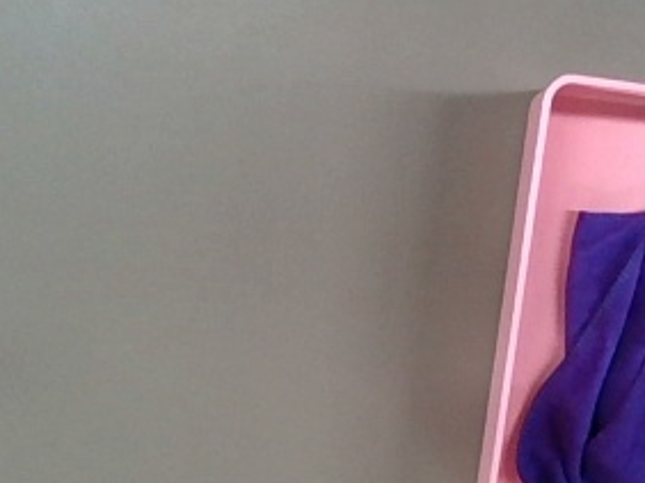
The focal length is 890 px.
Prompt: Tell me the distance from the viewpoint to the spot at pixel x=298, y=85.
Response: approximately 55 centimetres

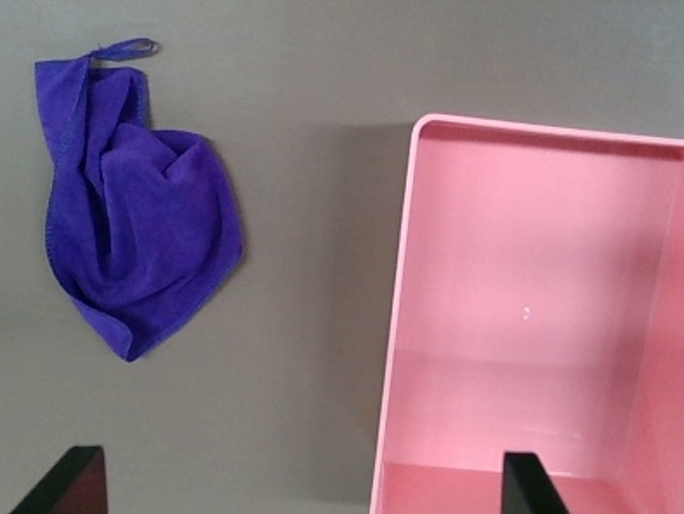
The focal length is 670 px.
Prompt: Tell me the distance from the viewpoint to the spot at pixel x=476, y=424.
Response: approximately 59 centimetres

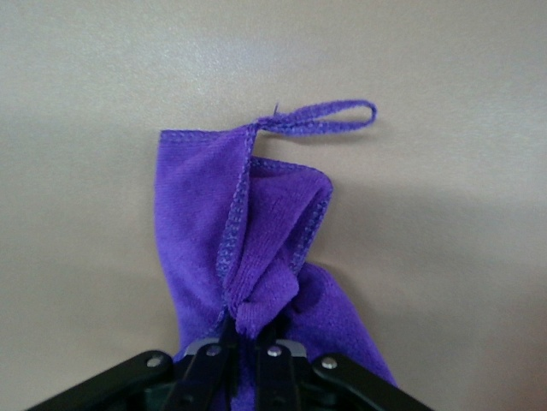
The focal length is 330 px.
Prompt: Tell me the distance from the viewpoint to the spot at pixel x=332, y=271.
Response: approximately 16 centimetres

